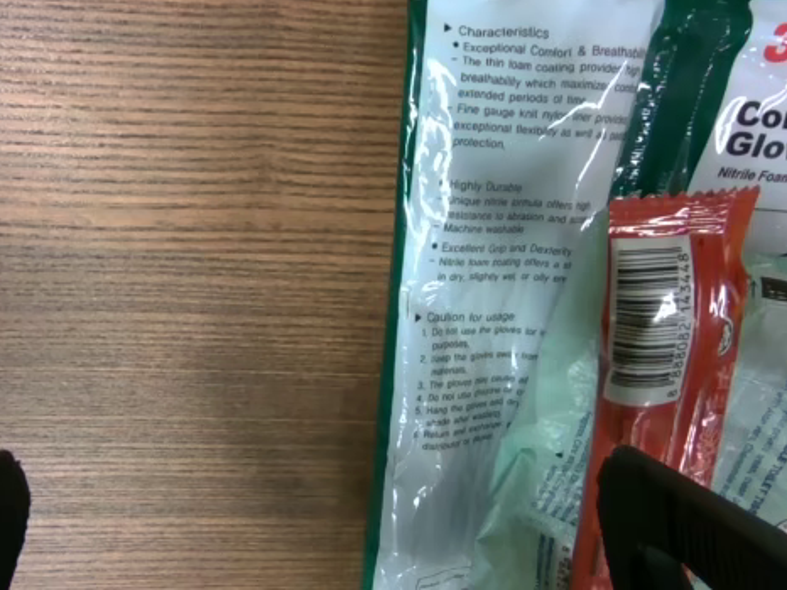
Query: Tell me the sideways offset of the red packet at column 678, row 278 relative to the end effector. Reply in plain English.
Result: Estimate: 2.7 in to the right.
Query: What's the distance from the claw tips to the green packet at column 776, row 470? Reply in plain English.
Result: I estimate 4.5 in.
Query: Going 2 in along the direction the fingers point: short of the red packet at column 678, row 278 still?
Result: nope
